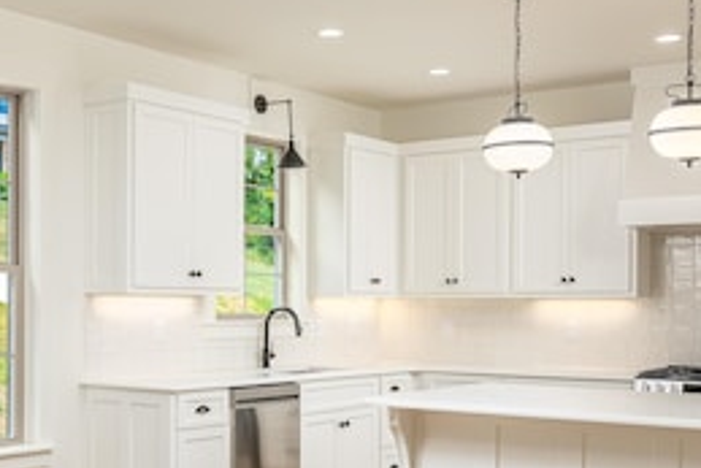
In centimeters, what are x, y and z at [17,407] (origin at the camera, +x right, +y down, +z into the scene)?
(-164, 85, 531)

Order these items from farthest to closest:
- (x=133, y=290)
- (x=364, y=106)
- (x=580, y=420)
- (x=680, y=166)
(x=364, y=106), (x=680, y=166), (x=133, y=290), (x=580, y=420)

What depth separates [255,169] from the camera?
23.4ft

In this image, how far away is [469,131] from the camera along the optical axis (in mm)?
7957

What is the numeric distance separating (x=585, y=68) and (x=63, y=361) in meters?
3.59

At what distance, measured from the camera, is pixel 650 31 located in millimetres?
6095

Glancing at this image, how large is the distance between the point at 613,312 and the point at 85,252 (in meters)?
3.52

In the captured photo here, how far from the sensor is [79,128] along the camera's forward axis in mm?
5641

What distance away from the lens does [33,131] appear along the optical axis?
5.38 m

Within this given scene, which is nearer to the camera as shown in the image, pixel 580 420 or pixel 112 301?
pixel 580 420

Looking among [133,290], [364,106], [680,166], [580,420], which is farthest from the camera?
[364,106]

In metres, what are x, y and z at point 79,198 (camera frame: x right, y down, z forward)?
(-1.38, -0.18, 5.61)

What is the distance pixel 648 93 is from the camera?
6.83 metres

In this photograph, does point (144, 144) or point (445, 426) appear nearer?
point (445, 426)

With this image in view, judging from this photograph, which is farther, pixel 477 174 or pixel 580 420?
pixel 477 174

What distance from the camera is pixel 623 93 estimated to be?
743 cm

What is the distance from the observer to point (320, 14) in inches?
221

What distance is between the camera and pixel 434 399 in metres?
4.66

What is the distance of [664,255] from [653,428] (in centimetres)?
305

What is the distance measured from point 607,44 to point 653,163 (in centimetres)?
77

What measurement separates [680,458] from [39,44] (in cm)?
345

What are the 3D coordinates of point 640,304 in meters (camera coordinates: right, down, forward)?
(1.78, 0.45, 7.29)

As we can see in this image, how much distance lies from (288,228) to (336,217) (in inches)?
12.6
